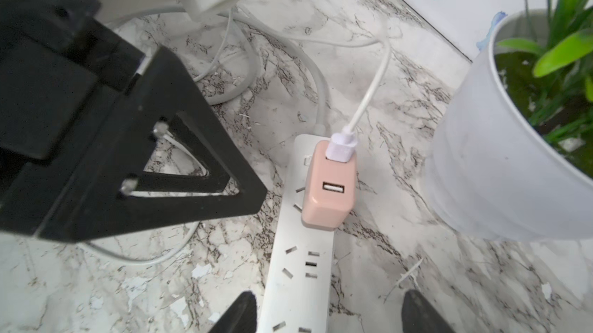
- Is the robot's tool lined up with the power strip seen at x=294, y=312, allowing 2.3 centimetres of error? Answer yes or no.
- no
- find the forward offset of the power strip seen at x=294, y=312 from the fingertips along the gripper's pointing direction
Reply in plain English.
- 3.0 centimetres forward.
